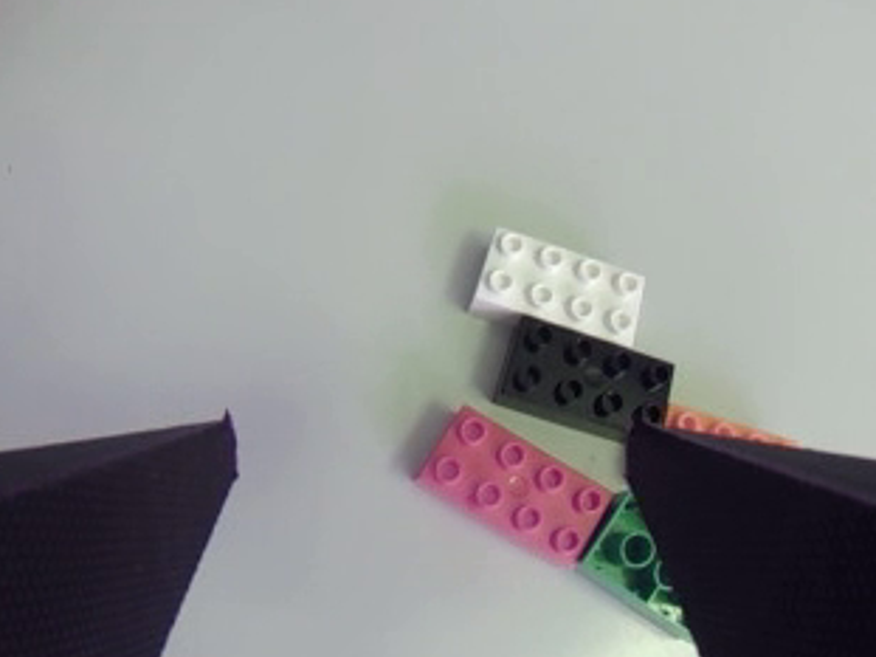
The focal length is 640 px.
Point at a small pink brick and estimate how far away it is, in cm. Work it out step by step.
Location: (494, 475)
Opposite edges: (490, 528), (538, 448)
Span in pixels = √((538 - 490)² + (528 - 448)²) = 93 px
True span ≈ 3.2 cm
Distance = focal length × true span / span in pixels = 640 × 3.2 / 93 = 22.0 cm
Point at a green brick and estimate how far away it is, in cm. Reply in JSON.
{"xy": [618, 562], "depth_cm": 20.2}
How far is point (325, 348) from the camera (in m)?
0.242
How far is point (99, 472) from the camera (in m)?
0.068
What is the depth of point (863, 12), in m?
0.380
